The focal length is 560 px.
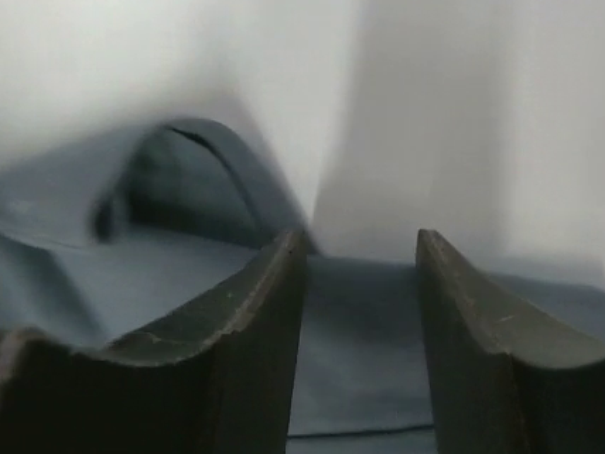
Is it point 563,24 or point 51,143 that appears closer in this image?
point 563,24

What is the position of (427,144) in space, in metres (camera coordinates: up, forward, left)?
(0.028, 0.175, -0.042)

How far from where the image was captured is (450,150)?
0.173 m

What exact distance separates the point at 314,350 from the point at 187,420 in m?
0.121

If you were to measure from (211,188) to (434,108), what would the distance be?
0.263 feet

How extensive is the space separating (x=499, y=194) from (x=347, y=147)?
5.3 centimetres

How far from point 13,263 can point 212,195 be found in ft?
0.272

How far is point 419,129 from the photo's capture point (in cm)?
17.5

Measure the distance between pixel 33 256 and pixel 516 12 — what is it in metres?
0.192

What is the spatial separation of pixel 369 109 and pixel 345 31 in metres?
0.027

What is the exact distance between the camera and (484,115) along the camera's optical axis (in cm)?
16.9

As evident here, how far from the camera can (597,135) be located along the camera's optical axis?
16.0 centimetres

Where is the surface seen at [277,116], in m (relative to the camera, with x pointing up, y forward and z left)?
(0.039, 0.188, 0.008)

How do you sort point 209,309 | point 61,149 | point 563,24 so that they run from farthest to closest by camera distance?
point 61,149 → point 563,24 → point 209,309

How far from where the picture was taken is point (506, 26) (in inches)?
6.42

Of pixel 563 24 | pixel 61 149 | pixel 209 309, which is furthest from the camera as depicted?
pixel 61 149

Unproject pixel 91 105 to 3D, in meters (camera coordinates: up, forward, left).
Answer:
(0.046, 0.208, 0.077)

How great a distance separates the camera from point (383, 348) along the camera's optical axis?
0.611 ft

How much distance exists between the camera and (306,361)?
0.630 feet

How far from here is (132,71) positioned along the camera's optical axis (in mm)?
202

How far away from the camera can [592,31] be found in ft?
0.512

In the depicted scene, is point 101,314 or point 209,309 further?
point 101,314

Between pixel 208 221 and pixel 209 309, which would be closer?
pixel 209 309
